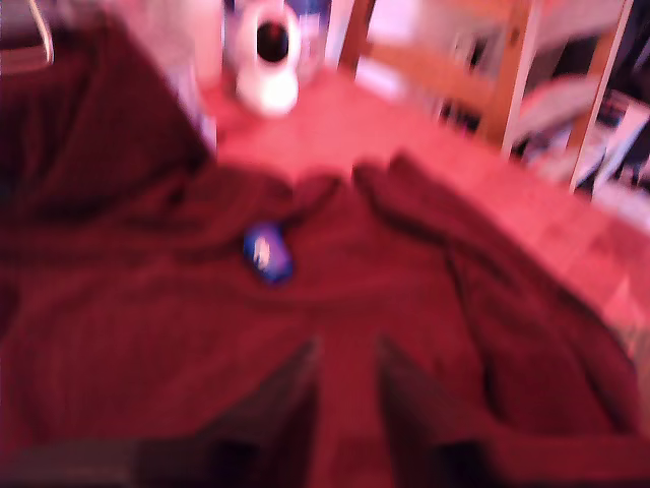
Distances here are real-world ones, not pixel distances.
Q: So how far is point <348, 387> from point <576, 255>?
A: 307 mm.
Q: Determine whether point <478, 62> or point <348, 387> is closer to the camera.
A: Point <348, 387>.
Q: Okay, how far behind point <57, 74> does point <576, 255> sit?
A: 129 mm.
Q: i need the depth for point <613, 347>
A: 367 mm.
